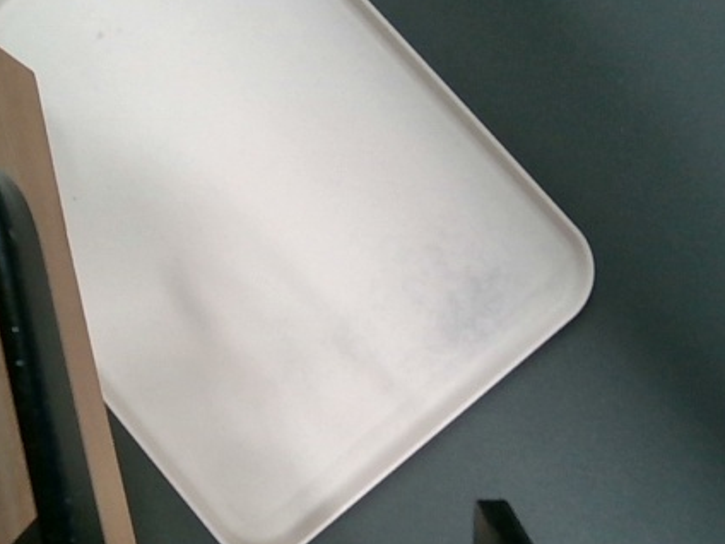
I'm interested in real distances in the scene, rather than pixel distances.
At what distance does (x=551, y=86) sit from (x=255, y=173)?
179 millimetres

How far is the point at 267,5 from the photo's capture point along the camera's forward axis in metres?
0.395

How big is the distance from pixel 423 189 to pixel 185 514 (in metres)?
0.240

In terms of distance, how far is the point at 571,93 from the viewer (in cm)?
39.0

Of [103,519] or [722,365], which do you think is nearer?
[103,519]

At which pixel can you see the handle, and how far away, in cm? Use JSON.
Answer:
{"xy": [33, 337], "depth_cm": 11.8}

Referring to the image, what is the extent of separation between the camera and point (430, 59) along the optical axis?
39.2 centimetres

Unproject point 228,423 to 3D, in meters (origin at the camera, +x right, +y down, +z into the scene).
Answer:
(-0.080, 0.090, 0.387)

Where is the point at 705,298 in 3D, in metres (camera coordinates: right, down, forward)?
(0.192, 0.015, 0.384)

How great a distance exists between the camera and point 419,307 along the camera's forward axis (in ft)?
1.271

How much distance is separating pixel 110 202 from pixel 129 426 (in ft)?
0.449

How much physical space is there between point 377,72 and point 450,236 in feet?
0.348

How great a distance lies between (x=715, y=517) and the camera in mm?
379

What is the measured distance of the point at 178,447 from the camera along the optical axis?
387 millimetres

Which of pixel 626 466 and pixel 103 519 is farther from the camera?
pixel 626 466

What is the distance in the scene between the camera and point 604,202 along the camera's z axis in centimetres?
38.7

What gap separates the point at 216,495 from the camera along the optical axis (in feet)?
1.264
